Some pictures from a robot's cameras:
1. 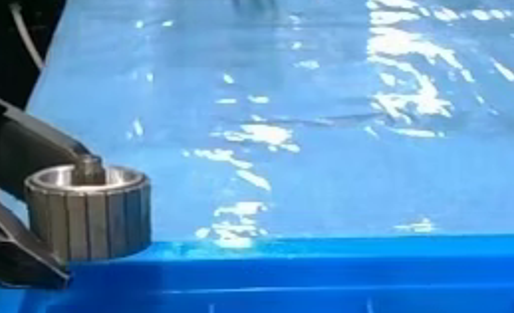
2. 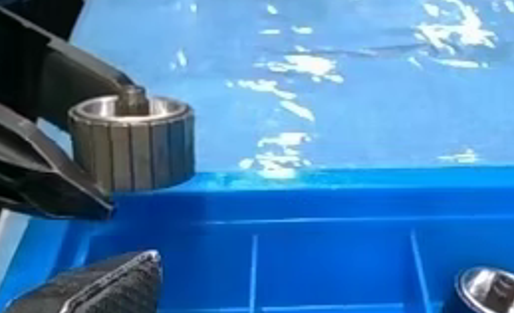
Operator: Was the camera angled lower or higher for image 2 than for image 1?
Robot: lower
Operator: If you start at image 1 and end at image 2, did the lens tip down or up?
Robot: down
